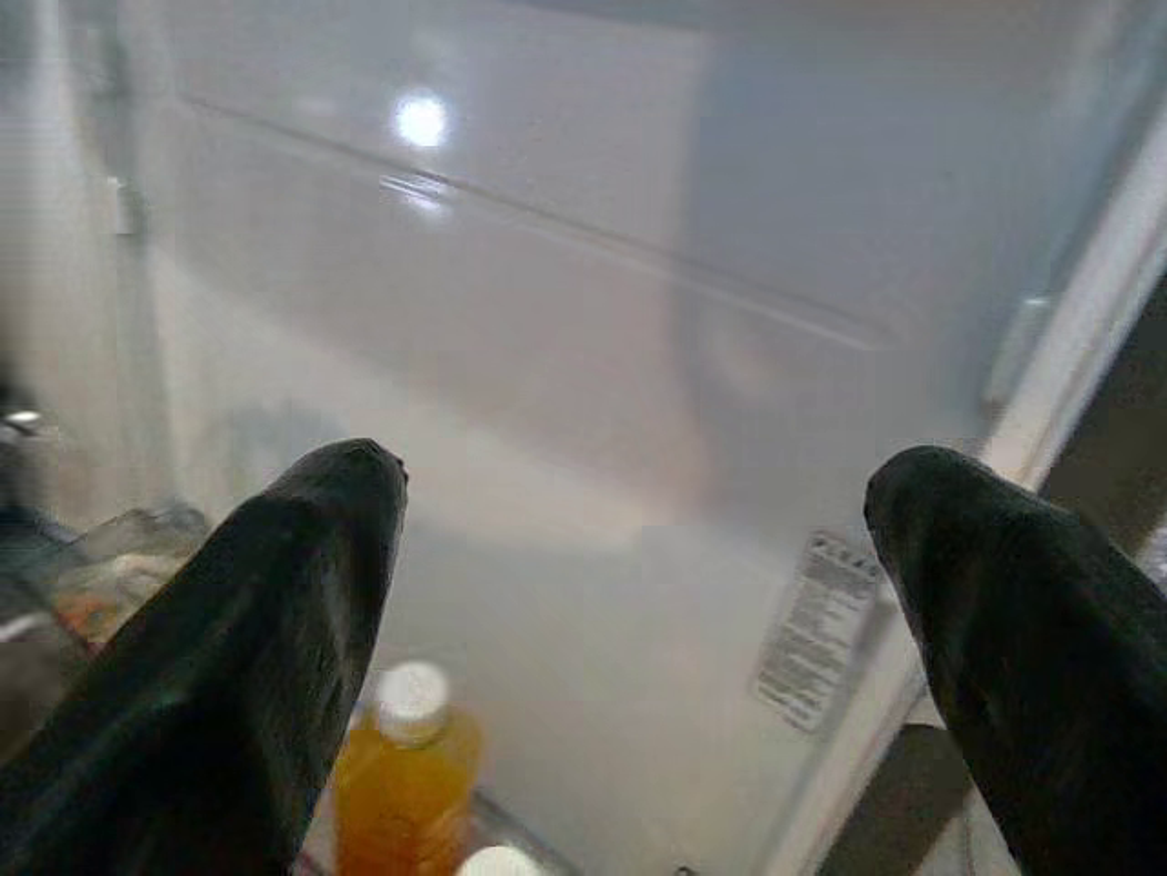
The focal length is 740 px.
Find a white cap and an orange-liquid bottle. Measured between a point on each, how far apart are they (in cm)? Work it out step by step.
White cap: pixel (414, 688), depth ≈ 29.8 cm
Orange-liquid bottle: pixel (407, 765), depth ≈ 29.9 cm
Difference across the image ≈ 3.2 cm
Depth difference = 29.9 - 29.8 = 0.1 cm
Straight-line distance = √(difference across the image² + depth difference²) = √(3.2² + 0.1²) = 3.2 cm
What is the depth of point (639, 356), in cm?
28.3
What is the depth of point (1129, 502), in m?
0.202
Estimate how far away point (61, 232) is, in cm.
47.4
